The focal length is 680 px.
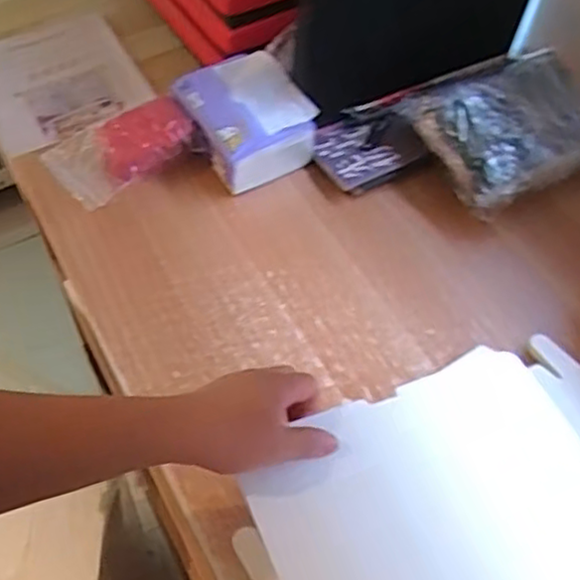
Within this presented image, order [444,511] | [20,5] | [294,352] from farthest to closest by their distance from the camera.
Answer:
[20,5], [294,352], [444,511]

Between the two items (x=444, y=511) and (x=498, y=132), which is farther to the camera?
(x=498, y=132)

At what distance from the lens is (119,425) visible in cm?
40.3

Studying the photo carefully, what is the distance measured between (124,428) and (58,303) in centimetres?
123.8

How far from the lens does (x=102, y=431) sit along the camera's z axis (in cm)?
39.9

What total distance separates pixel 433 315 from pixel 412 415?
16.4 cm

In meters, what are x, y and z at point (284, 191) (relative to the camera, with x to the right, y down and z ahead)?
(-0.006, -0.103, 0.719)

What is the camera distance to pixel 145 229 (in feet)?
2.160

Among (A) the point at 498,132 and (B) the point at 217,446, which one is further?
(A) the point at 498,132

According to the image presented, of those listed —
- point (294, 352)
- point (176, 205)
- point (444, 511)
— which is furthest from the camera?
point (176, 205)

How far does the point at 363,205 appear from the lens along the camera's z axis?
0.715 meters

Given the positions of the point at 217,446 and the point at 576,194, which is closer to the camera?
the point at 217,446

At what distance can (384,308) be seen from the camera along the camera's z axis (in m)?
0.647

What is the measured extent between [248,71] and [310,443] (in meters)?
0.430

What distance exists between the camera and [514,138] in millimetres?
690

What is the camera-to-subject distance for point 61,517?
827mm

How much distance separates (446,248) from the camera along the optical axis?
0.678 m

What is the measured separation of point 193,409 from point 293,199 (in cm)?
34.3

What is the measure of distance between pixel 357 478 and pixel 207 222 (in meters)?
0.316

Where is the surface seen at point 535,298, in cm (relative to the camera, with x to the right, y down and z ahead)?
(22.7, 0.8, 65.2)

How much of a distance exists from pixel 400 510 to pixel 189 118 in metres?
0.443

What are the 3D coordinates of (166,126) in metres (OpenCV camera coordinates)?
(-0.126, -0.167, 0.693)

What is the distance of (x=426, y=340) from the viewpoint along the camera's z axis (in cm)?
63.5
